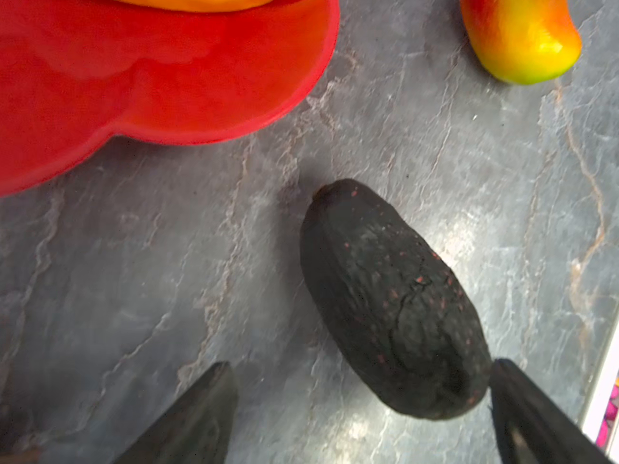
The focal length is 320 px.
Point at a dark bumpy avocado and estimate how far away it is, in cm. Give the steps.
Location: (397, 311)
Endpoints: (333, 337), (448, 266)
Size in pixels = sqrt((448 - 333)^2 + (337 - 266)^2) = 135 px
Actual size ≈ 4.8 cm
Depth = focal length * actual size / size in pixels = 320 * 4.8 / 135 = 11.4 cm
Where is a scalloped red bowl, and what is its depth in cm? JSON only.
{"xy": [33, 69], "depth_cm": 13.1}
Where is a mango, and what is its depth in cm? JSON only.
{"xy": [521, 31], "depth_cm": 15.4}
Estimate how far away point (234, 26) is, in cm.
15.7
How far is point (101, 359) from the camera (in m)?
0.13
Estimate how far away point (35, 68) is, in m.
0.13
